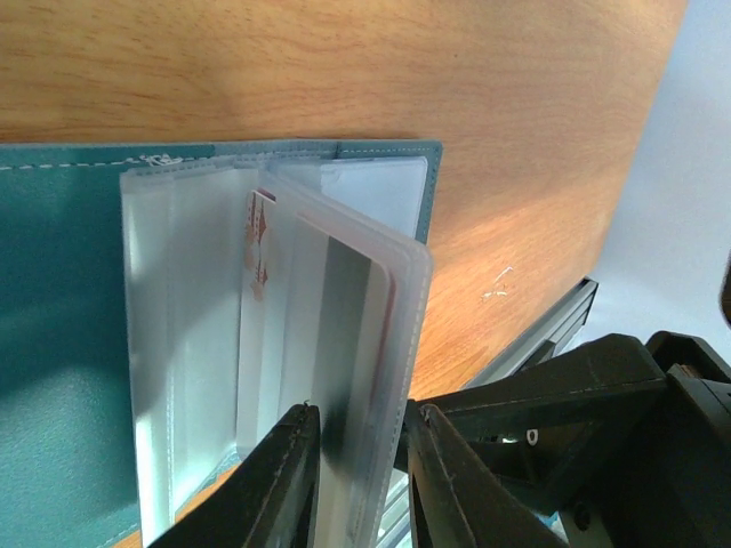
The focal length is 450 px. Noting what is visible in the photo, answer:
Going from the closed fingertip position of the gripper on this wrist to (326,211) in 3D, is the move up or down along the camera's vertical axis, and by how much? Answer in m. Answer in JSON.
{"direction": "up", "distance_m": 0.046}

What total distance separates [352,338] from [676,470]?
0.092 metres

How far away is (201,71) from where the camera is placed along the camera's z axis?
0.319ft

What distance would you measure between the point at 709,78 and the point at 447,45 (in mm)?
526

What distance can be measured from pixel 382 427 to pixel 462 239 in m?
0.162

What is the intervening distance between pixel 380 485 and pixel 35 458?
0.076 meters

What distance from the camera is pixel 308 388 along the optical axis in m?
0.109

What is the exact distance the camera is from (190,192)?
0.333 ft

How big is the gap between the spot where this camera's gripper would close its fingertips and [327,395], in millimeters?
12

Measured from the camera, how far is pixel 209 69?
0.098 m

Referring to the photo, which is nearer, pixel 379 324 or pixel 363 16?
pixel 379 324

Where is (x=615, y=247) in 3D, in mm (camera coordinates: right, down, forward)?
(357, -33, 626)

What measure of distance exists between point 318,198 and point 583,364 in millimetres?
86

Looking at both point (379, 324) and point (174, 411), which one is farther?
point (174, 411)

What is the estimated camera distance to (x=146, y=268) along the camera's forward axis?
99mm

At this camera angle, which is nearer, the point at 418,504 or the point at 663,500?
the point at 418,504

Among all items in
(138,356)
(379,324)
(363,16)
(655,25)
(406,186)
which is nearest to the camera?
(379,324)

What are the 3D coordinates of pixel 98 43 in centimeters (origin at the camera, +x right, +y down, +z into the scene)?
(-4.8, -4.1, 8.1)

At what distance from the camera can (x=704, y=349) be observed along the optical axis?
0.439ft

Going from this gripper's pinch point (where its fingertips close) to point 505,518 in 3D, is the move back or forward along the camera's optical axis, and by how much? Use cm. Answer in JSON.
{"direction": "back", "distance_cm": 4.1}

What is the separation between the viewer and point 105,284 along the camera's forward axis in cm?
9.6

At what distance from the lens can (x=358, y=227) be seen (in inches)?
3.40

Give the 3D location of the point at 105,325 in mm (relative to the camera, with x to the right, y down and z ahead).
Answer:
(-57, 12, 99)

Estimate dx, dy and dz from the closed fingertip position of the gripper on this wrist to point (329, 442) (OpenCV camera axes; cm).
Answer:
(-0.8, 0.5, 0.6)

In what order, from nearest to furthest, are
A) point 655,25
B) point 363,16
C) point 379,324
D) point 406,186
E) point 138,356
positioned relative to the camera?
point 379,324 < point 138,356 < point 363,16 < point 406,186 < point 655,25

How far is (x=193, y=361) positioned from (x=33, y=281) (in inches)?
1.74

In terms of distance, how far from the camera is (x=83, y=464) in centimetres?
10.6
